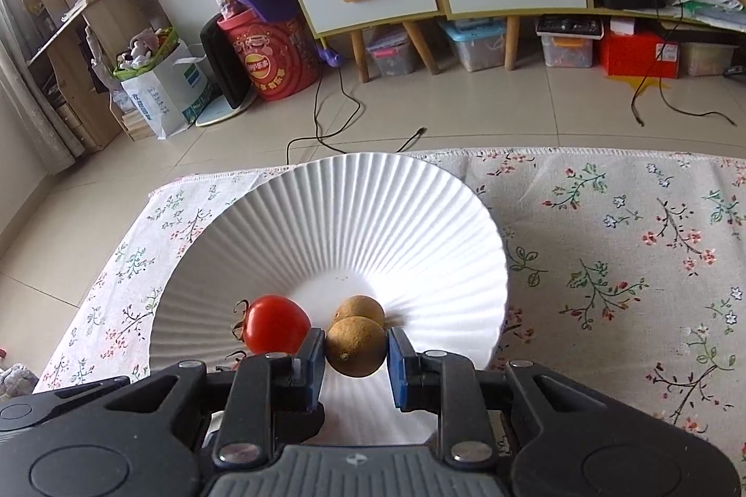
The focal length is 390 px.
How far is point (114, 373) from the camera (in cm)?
26.5
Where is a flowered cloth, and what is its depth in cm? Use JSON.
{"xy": [643, 263], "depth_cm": 18.4}
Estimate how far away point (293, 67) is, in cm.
118.8
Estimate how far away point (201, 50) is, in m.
1.29
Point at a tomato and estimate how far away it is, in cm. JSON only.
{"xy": [274, 325], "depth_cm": 19.8}
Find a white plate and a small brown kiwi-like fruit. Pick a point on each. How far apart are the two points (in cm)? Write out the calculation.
White plate: pixel (385, 227), depth ≈ 23.6 cm
Small brown kiwi-like fruit: pixel (356, 341), depth ≈ 12.8 cm
Difference across the image ≈ 4.7 cm
Depth difference = 23.6 - 12.8 = 10.8 cm
Distance = sqrt(difference across the image^2 + depth difference^2) = sqrt(4.7^2 + 10.8^2) = 11.8 cm
